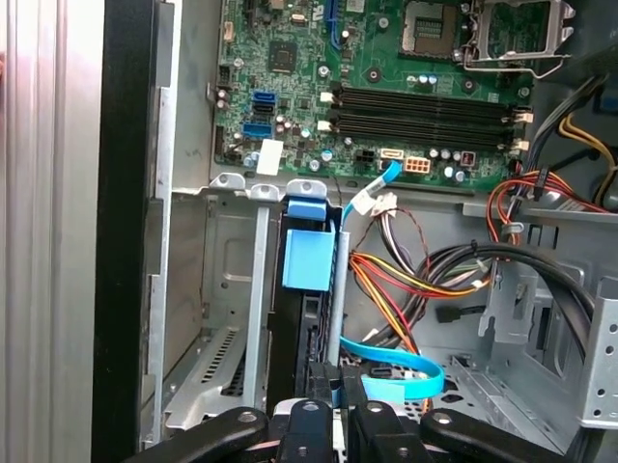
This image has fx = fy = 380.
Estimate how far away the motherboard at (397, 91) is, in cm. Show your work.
Real size ≈ 24.1 cm
Edges: (217, 79), (528, 100)
Apparent size = √((528 - 217)² + (100 - 79)²) = 312 px
Distance = focal length · real size / apparent size = 380 · 24.1 / 312 = 29.4 cm
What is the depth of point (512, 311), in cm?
27.2
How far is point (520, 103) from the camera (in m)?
0.295
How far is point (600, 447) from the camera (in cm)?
18.9
